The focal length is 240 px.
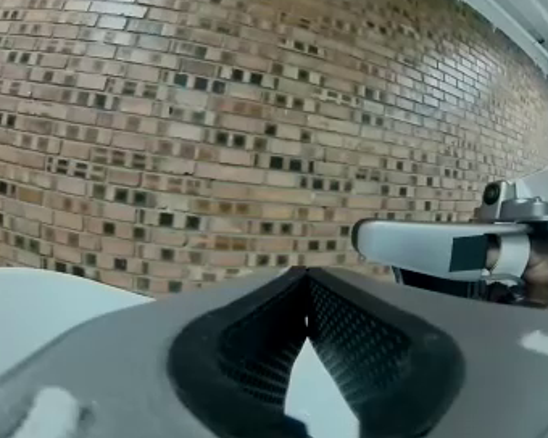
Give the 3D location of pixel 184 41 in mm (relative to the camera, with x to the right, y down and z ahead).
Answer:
(-343, -610, 697)

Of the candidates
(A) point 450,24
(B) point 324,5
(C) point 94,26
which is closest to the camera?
(C) point 94,26

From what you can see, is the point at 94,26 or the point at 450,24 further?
the point at 450,24

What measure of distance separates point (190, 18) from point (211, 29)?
0.094 m

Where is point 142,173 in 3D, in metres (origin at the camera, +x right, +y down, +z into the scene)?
(-0.443, -0.136, 0.771)

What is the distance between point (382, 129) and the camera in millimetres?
944

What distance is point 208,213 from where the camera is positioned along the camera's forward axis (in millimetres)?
848

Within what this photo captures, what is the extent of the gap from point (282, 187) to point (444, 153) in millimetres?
894

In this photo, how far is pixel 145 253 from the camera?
829 millimetres

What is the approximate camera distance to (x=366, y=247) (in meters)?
0.142

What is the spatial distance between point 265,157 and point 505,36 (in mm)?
2273

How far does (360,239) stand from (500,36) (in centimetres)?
240.1

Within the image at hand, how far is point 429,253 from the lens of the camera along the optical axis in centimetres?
12.3

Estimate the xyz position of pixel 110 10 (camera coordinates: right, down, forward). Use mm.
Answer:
(-643, -710, 604)

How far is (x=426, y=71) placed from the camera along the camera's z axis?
3.108ft

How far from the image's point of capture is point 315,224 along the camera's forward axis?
3.114ft

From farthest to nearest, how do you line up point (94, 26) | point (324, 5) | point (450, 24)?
1. point (450, 24)
2. point (324, 5)
3. point (94, 26)

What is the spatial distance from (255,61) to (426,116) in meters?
0.876

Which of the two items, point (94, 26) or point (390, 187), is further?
point (390, 187)

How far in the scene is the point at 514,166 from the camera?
1.278 meters

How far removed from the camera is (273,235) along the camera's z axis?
0.918 meters

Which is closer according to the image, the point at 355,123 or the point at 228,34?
the point at 228,34

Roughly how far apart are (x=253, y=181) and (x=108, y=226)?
52.7 centimetres
